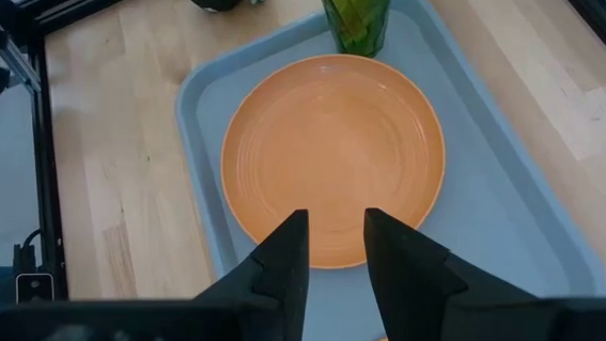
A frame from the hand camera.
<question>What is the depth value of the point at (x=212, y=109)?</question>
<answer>About 470 mm</answer>
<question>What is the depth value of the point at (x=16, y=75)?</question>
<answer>About 539 mm</answer>
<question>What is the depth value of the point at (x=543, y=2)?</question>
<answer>About 424 mm</answer>
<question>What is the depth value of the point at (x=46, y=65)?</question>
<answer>About 565 mm</answer>
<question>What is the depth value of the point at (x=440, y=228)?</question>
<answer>About 370 mm</answer>
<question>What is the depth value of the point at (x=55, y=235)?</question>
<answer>About 463 mm</answer>
